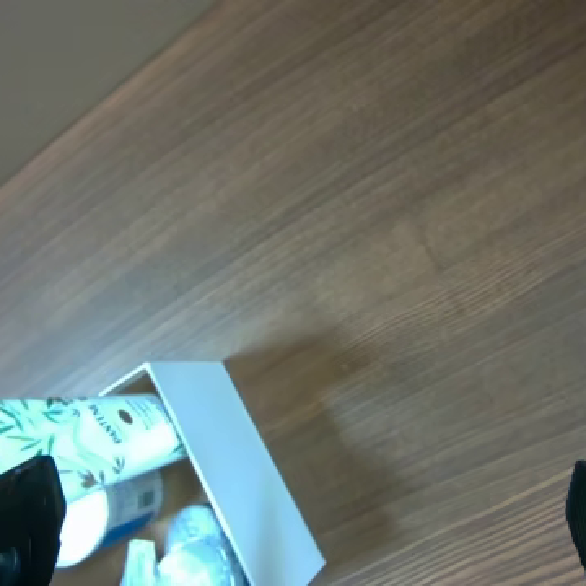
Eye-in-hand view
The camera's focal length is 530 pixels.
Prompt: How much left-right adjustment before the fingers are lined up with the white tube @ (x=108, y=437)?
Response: Should be 131 mm left.

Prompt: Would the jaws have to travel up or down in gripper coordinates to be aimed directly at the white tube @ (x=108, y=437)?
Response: Shift down.

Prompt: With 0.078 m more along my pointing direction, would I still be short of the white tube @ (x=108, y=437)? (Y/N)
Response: Y

